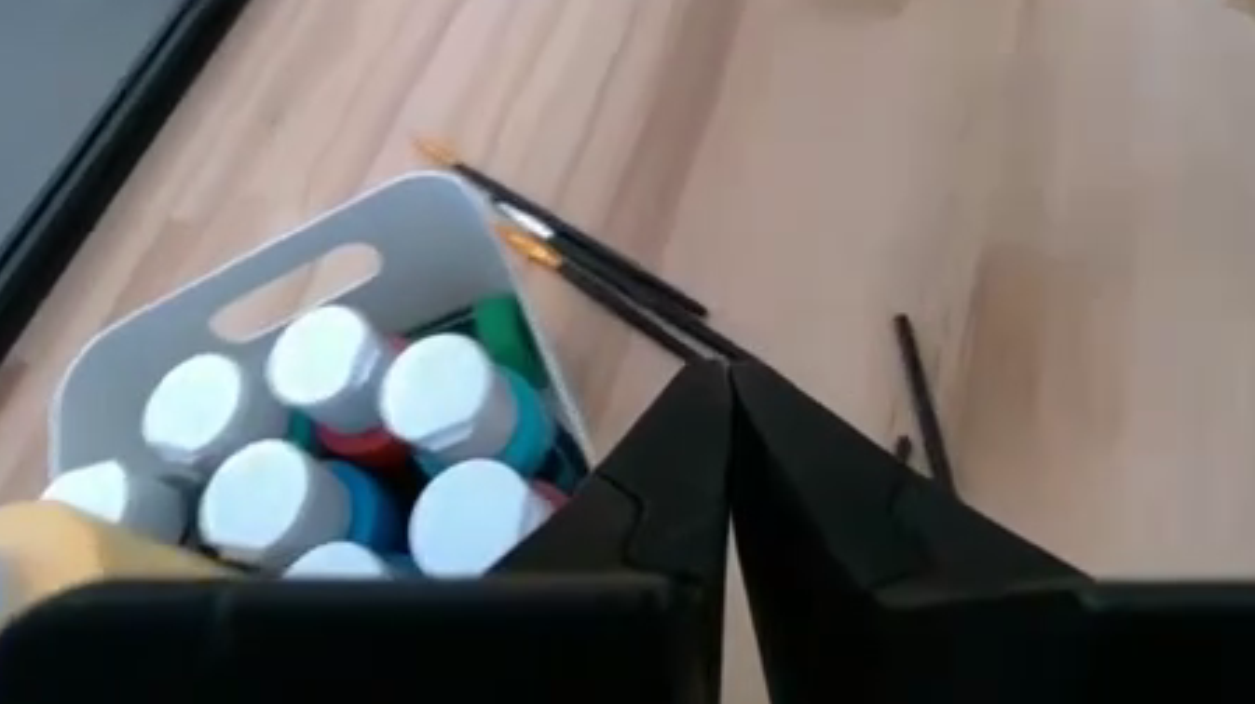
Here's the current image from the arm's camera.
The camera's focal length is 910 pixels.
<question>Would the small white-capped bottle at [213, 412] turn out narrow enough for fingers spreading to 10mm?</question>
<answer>No</answer>
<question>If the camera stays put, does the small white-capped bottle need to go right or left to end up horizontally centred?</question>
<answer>Right</answer>
